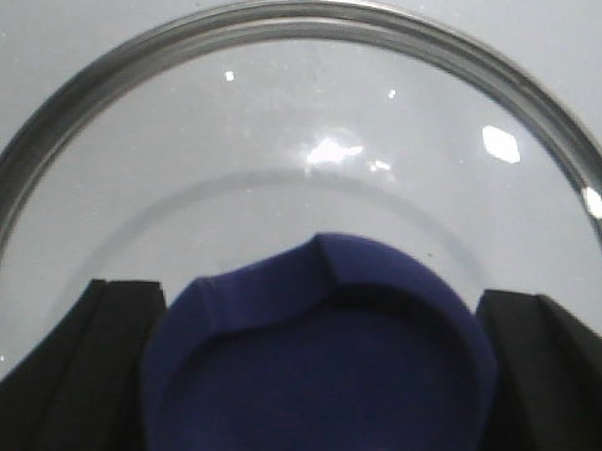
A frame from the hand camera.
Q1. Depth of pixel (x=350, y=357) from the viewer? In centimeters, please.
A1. 9.2 centimeters

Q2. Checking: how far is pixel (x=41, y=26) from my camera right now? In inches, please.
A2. 8.4 inches

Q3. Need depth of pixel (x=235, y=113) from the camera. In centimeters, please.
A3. 21.6 centimeters

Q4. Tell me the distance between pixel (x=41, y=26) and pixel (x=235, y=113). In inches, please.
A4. 2.9 inches

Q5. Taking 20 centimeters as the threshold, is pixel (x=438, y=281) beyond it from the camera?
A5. no

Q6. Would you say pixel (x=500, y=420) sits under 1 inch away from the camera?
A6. no

